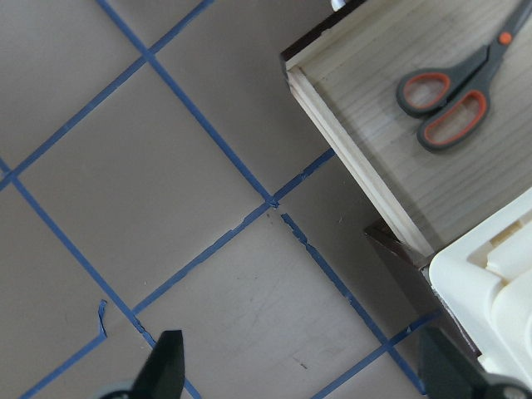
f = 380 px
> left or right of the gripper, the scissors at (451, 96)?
Right.
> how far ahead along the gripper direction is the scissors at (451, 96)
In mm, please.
203 mm.
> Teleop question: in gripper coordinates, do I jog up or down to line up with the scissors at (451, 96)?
Up.
